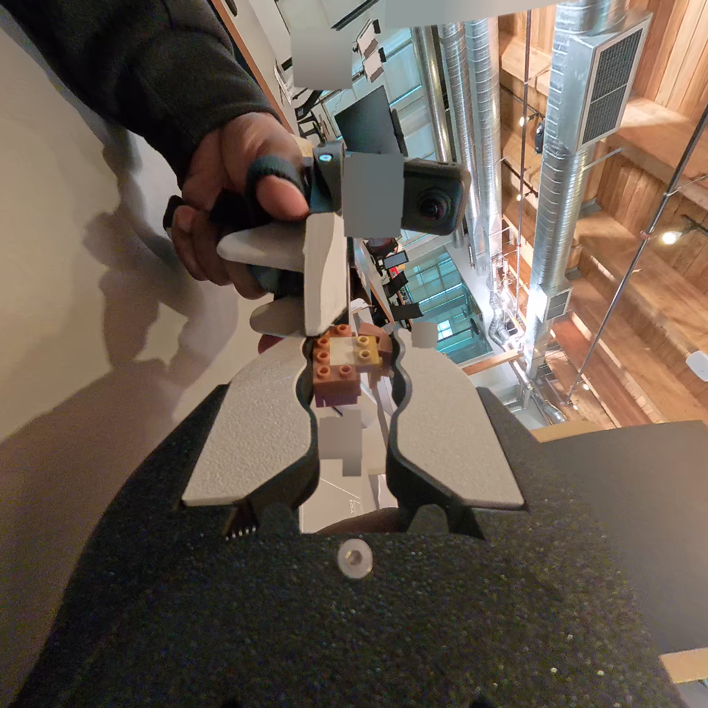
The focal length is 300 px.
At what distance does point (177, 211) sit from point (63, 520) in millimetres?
153

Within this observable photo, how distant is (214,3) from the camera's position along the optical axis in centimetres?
114.9

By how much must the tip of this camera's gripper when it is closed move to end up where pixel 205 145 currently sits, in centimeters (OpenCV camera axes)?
(-8.7, -11.3, 3.1)

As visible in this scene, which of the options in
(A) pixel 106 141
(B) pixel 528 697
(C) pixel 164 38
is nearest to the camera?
(B) pixel 528 697

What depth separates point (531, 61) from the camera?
345.8cm

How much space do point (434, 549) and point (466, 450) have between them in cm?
2.8

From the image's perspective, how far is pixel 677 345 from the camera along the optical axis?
3394 millimetres

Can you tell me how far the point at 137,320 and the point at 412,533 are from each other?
0.588 feet

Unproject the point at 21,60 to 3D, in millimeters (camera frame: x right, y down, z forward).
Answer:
(-182, -161, 163)

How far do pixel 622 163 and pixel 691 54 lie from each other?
1.012 meters

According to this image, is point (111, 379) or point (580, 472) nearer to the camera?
point (111, 379)

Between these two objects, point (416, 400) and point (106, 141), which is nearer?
point (416, 400)

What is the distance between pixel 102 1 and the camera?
0.154m

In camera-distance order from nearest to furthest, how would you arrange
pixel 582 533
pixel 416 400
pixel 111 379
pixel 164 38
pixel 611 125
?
pixel 582 533
pixel 416 400
pixel 111 379
pixel 164 38
pixel 611 125

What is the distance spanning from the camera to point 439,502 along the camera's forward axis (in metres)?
0.065

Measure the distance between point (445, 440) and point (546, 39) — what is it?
202.01 inches

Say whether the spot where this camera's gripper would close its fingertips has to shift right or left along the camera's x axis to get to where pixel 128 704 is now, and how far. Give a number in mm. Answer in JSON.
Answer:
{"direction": "left", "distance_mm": 27}

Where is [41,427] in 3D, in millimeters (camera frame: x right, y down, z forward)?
(-117, 28, 112)

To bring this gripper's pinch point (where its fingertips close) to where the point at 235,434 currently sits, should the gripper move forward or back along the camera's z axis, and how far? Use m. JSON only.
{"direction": "back", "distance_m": 0.068}

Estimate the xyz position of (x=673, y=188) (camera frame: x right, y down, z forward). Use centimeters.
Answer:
(223.5, -115.5, 208.0)

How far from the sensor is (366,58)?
154.85 inches

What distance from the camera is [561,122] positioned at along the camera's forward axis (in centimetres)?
240.1

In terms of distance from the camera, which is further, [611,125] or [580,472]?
[611,125]

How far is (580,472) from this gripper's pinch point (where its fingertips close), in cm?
59.2

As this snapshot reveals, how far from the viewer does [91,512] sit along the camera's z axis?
11.5 centimetres

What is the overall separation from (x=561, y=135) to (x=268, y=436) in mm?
3473

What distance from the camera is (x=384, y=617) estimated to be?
43 millimetres
